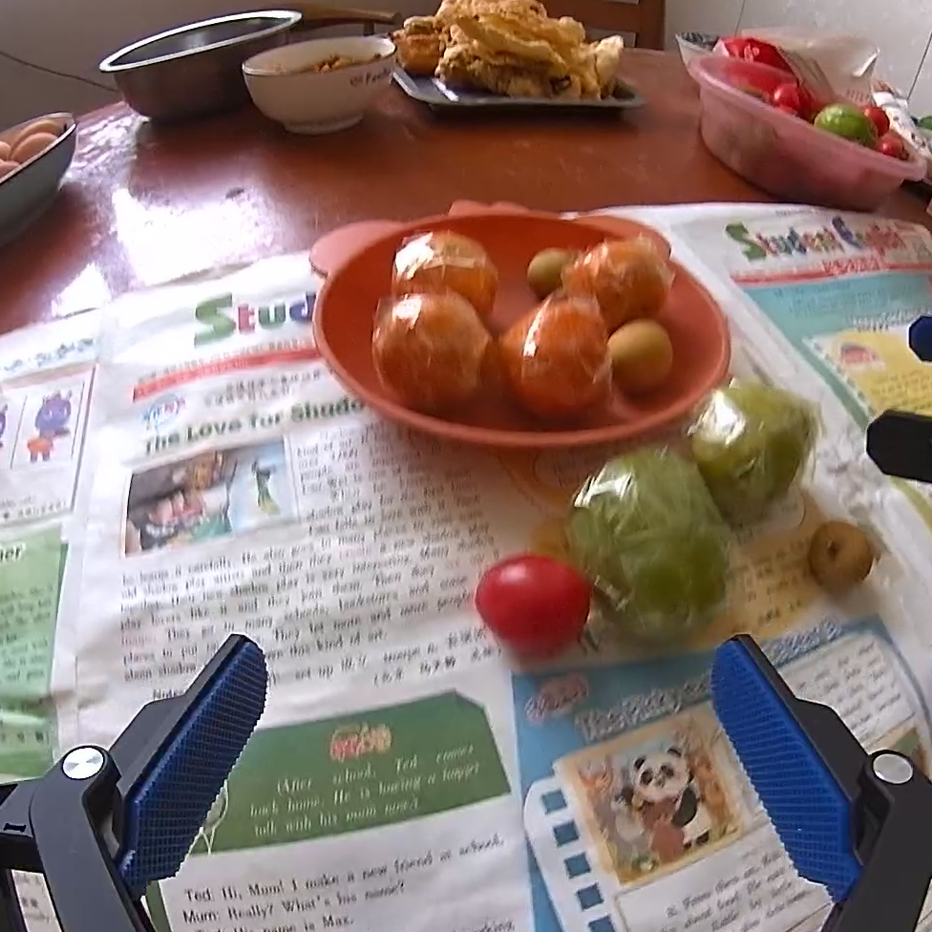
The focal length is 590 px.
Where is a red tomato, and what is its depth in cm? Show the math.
Pixel: (531, 602)
Opposite edges: (497, 564), (573, 641)
Apparent span = √((573 − 497)² + (641 − 564)²) = 108 px
Real span ≈ 2.8 cm
Depth = focal length × real span / apparent span = 590 × 2.8 / 108 = 15.3 cm
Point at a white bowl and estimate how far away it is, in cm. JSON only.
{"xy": [307, 101], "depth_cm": 32.3}
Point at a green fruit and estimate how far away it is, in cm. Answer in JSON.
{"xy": [838, 118], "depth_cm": 30.3}
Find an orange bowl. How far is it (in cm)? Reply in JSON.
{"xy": [355, 286], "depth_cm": 21.5}
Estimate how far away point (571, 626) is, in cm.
14.9
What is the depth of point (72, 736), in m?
0.13
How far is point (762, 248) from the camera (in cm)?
29.8
